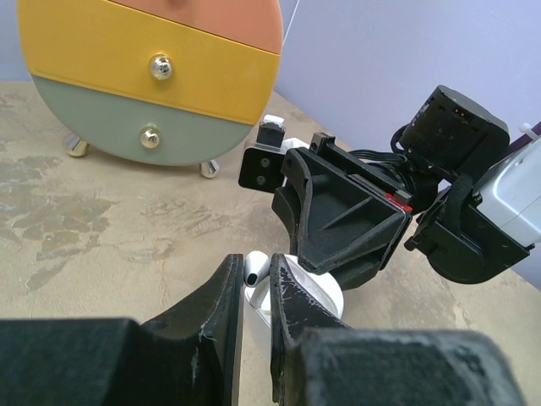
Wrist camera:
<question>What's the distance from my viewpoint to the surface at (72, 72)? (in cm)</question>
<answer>29.6 centimeters</answer>
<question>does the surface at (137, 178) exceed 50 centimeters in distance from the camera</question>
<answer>No</answer>
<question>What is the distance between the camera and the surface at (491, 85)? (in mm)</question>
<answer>515 millimeters</answer>
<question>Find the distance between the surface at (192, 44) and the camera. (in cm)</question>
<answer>30.1 centimeters</answer>
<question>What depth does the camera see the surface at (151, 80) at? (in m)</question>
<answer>0.314 meters</answer>
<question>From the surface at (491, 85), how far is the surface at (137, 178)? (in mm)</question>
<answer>545 millimeters</answer>
